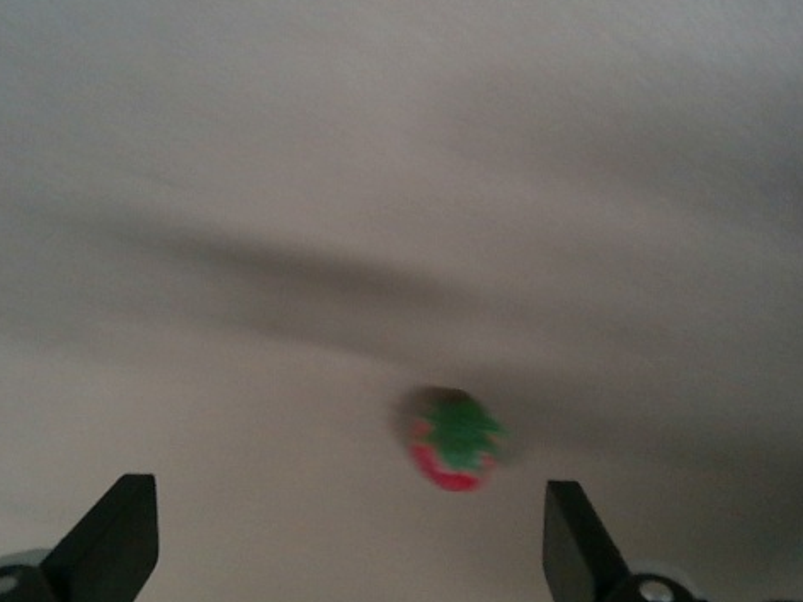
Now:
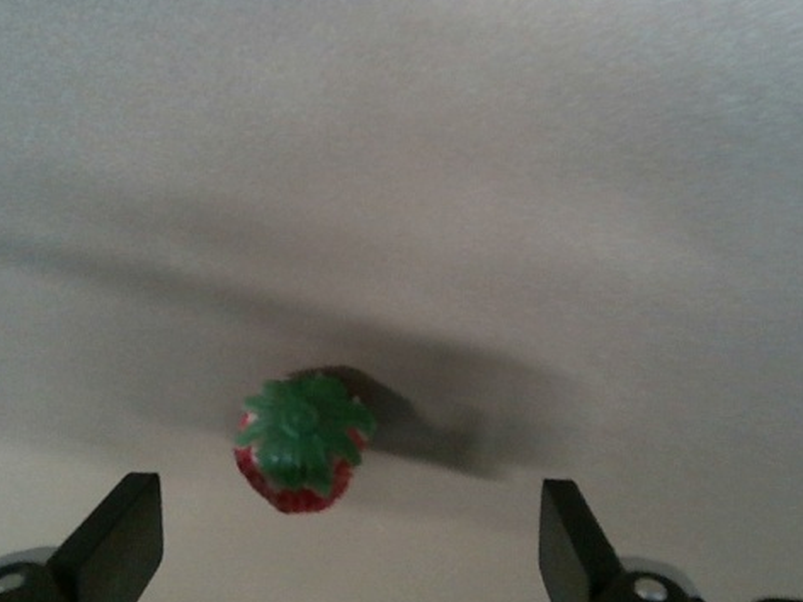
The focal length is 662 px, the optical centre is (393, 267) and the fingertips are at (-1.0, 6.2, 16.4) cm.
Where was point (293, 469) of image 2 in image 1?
[459, 462]
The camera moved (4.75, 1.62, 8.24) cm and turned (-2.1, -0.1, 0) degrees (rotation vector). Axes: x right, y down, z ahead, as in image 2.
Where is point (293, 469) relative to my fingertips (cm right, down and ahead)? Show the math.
In image 1: (459, 462)
Lens distortion: small
With the camera's turn undone = (459, 462) rotated by (2.1, 0.1, 0) degrees = (459, 436)
Disparity in x = 459 - 293 = 166 px
Pixels from centre = 459 - 393 = 66 px
Depth = (focal length · move right - pixels from centre · move ahead) / disparity = (662 · 4.75 - 66 · 8.24) / 166 = (3144.5 - 543.84) / 166 = 2600.66 / 166 = 15.7 cm
Right of the camera = (x - centre x) · depth / focal length = (293 - 393) · 15.7 / 662 = -2.4 cm
Down from the camera = (y - centre y) · depth / focal length = (469 - 267) · 15.7 / 662 = 4.8 cm
From the fingertips = (right, down, depth) - fingertips = (-2.4, 4.8, 15.7) - (-1.0, 6.2, 16.4) = (-1.4, -1.4, -0.7) cm
Between the fingers? maybe
